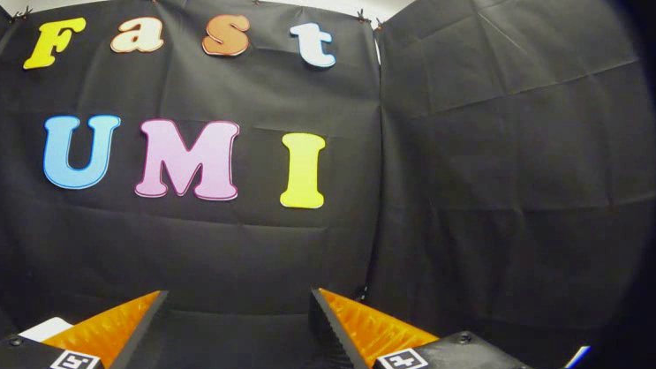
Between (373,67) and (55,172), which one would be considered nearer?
(55,172)

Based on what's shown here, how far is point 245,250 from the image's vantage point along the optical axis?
953 millimetres

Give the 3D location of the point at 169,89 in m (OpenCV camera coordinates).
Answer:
(-0.579, -0.416, 0.896)

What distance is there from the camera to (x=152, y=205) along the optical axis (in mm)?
841

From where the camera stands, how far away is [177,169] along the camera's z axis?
2.906ft

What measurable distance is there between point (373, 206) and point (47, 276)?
4.518ft

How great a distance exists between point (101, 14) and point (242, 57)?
2.530ft

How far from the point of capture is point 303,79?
3.604 feet

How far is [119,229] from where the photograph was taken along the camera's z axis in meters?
0.786

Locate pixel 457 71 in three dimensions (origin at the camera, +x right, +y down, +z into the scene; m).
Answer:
(0.490, -0.426, 0.848)

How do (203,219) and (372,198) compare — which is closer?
(203,219)

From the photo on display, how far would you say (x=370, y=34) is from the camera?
4.075ft

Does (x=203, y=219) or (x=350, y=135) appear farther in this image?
(x=350, y=135)

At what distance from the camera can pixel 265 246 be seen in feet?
3.213

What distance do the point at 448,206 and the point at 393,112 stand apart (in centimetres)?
50.4

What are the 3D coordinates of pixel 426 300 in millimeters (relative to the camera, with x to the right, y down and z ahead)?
(376, 459, 881)

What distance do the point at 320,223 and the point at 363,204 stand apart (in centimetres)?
19.6

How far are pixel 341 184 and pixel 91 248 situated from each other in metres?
0.990

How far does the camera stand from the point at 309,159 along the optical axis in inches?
42.03

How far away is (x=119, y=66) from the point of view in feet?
2.660

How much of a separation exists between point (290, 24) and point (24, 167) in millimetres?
1378
